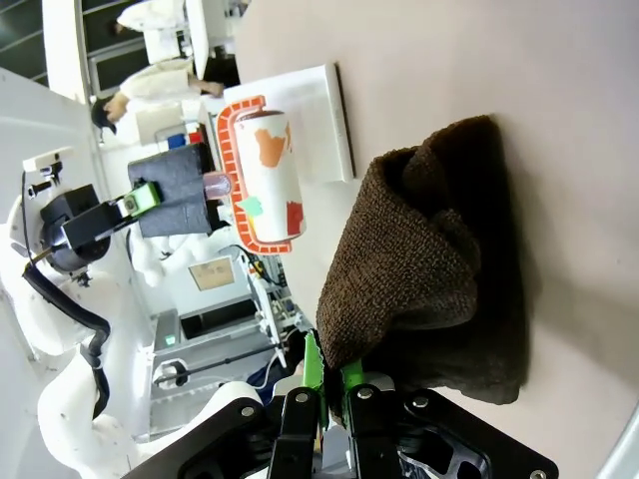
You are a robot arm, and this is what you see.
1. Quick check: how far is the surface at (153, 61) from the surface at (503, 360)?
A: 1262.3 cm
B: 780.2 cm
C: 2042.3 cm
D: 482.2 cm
D
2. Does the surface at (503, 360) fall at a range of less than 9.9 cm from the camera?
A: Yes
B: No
B
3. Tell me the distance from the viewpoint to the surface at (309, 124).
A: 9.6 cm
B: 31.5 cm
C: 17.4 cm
B
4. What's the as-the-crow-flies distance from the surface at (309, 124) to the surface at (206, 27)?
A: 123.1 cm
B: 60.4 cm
A
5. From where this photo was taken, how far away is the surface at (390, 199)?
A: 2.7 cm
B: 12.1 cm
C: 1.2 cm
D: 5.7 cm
B
